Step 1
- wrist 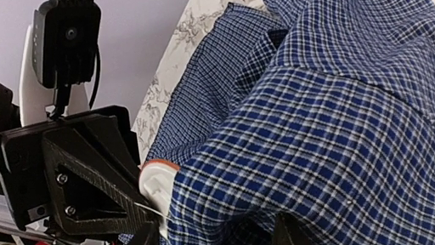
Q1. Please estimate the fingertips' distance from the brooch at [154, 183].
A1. About 3.6 cm

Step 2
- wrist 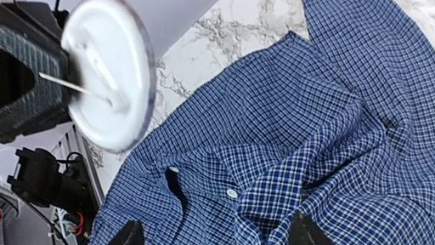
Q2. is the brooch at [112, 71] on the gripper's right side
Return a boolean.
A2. False

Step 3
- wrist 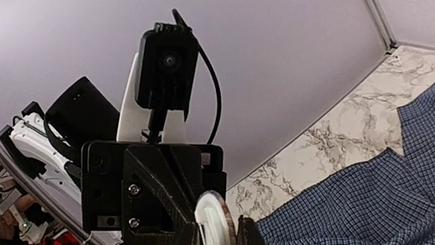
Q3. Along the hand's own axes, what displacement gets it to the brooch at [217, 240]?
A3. Right: 0.1 cm; down: 0.5 cm; forward: 0.0 cm

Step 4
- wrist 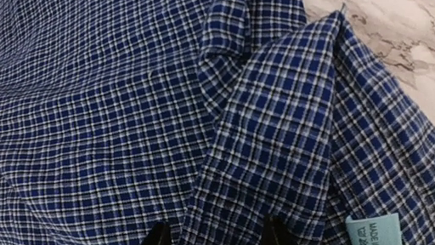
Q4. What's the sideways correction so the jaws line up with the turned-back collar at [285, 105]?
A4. Right: 2.6 cm

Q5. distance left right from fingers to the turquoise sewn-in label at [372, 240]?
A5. Right: 6.1 cm

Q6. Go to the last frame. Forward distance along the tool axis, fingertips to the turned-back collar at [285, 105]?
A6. About 2.8 cm

